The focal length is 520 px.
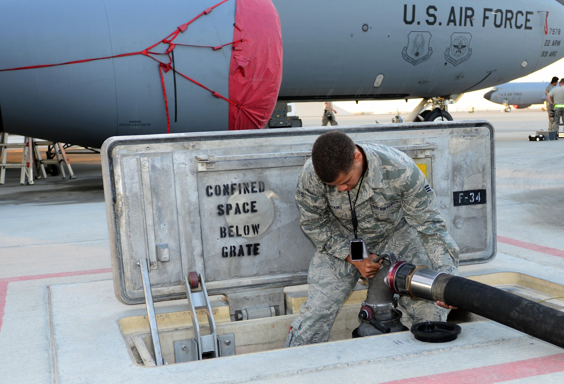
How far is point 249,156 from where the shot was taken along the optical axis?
3.32 metres

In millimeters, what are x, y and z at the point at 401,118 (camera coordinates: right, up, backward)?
(2935, 1806, -12742)

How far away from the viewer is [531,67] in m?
12.7

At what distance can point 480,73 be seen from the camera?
11867 mm

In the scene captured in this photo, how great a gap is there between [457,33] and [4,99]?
335 inches

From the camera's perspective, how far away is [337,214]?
312 cm

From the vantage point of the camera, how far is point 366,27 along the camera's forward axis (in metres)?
9.89

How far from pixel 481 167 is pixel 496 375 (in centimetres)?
195

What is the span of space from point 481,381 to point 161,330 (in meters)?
1.93

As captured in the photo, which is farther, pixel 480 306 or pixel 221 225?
pixel 221 225

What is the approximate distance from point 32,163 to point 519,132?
19006 mm

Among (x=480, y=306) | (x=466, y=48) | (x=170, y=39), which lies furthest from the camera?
(x=466, y=48)

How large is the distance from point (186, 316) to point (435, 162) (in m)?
2.03

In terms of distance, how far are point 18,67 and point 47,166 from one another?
652 cm

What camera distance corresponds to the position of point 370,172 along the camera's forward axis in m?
2.88

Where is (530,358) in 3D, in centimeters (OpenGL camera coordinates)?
(115, -77, -239)

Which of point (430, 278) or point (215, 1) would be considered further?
point (215, 1)

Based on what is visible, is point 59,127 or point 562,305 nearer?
point 562,305

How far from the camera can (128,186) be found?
10.2 feet

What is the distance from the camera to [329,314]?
316 cm

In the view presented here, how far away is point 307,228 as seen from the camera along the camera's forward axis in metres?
3.15

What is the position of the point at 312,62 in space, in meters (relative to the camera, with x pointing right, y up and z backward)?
(0.59, 2.48, -9.91)

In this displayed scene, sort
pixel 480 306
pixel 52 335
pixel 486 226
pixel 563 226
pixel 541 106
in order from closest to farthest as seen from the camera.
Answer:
1. pixel 480 306
2. pixel 52 335
3. pixel 486 226
4. pixel 563 226
5. pixel 541 106
